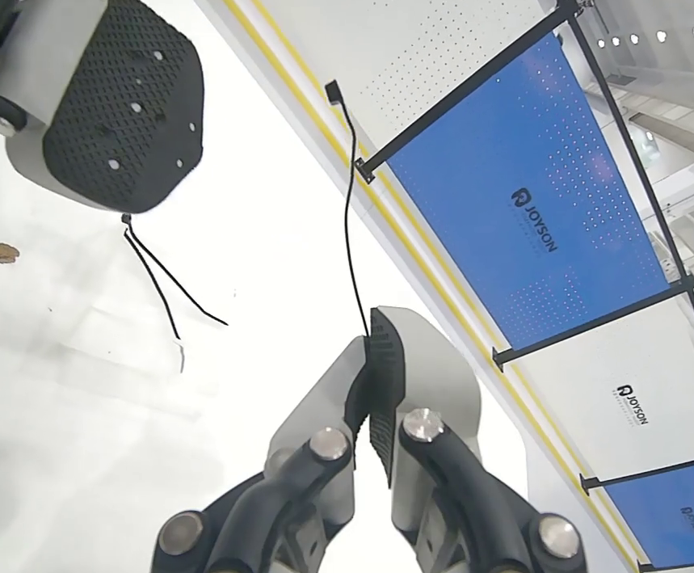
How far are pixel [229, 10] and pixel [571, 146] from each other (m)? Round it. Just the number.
1.7
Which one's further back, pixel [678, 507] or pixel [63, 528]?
pixel [678, 507]
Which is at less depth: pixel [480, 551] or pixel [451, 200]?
pixel [480, 551]
